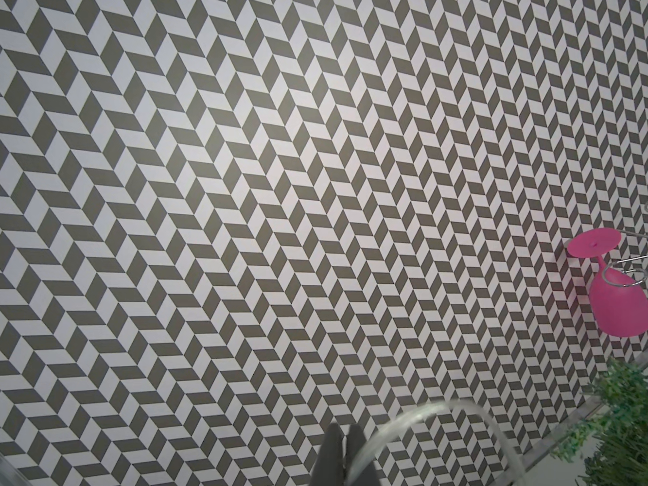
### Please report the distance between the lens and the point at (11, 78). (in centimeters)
The point at (11, 78) sits about 34.6 centimeters away.

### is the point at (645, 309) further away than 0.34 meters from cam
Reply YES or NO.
YES

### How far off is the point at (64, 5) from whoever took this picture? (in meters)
Estimated at 0.345 meters.

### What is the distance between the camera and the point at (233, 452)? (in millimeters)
Estimated at 503 millimeters.

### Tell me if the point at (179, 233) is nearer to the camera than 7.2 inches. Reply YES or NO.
NO

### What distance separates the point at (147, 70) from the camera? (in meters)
It's about 0.379 meters away.

